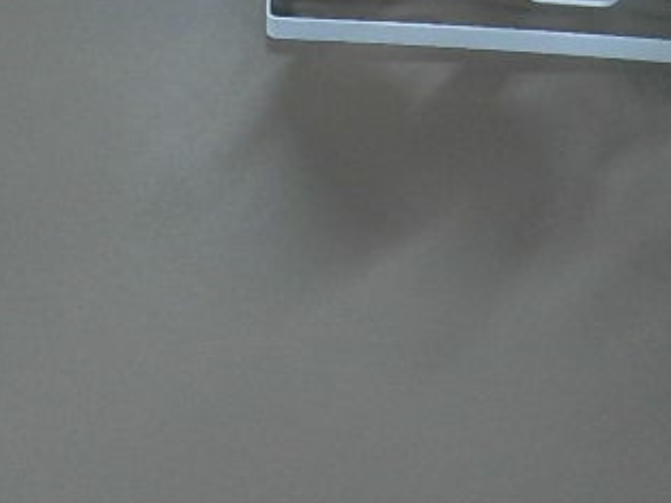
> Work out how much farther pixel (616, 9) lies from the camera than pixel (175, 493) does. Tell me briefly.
Depth difference is 0.141 m.
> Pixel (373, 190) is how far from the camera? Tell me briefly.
Its depth is about 0.463 m.
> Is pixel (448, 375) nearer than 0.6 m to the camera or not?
yes
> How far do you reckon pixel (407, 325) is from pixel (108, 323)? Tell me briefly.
~0.127 m
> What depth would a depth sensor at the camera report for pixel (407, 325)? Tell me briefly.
Depth: 0.429 m.
